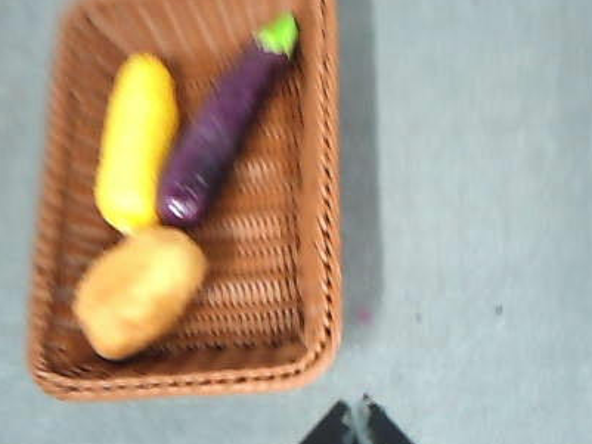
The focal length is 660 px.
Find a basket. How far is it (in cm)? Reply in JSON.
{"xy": [309, 157], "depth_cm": 43.5}
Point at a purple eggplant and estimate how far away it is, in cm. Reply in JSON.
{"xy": [216, 129], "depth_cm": 43.7}
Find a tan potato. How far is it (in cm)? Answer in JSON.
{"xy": [140, 291], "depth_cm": 39.6}
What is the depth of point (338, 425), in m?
0.12
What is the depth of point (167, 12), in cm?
46.5
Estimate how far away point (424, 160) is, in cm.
46.7
